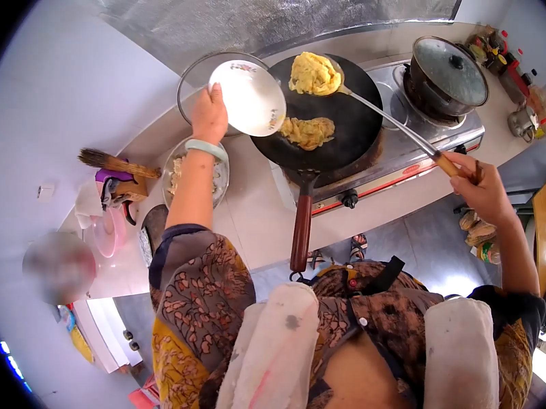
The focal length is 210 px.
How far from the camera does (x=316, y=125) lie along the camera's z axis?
1.579 ft

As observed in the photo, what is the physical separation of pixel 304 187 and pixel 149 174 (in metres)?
0.719

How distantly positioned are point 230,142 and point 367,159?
1.601ft

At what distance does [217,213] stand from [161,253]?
0.455 meters

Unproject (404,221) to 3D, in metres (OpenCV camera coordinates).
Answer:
(0.804, 0.109, 1.107)

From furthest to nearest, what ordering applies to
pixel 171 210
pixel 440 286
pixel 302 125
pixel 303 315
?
pixel 440 286, pixel 302 125, pixel 171 210, pixel 303 315

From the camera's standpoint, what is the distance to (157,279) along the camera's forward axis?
257 mm

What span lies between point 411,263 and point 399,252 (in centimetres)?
11.5

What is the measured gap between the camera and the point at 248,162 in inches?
29.51

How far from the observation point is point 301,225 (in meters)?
0.407

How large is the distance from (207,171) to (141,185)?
0.798 metres

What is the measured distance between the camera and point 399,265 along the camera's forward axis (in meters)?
0.335

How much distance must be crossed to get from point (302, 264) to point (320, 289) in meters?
0.062

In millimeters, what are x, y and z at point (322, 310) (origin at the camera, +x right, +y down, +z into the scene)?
(62, 136, 239)

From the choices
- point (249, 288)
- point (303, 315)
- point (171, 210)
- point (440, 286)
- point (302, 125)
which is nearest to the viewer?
point (303, 315)

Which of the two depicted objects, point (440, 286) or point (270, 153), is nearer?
point (270, 153)

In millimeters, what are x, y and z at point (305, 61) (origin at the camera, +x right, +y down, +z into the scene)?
(59, -275, 333)

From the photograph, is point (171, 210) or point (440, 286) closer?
point (171, 210)

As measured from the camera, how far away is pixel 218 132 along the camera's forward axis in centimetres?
31.4

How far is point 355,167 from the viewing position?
0.507 meters

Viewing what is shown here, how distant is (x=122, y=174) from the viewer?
2.300 feet

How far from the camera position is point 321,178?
507 mm
